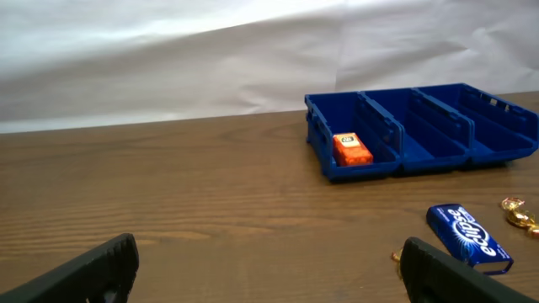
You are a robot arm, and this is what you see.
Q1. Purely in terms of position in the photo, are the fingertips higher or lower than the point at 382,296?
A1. Higher

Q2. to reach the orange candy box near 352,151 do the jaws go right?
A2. Yes

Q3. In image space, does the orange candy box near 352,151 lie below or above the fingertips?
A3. Above

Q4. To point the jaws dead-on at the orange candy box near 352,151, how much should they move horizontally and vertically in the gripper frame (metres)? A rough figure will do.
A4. right 0.11, down 0.10

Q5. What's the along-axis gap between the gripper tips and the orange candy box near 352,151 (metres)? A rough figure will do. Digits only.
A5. 0.28

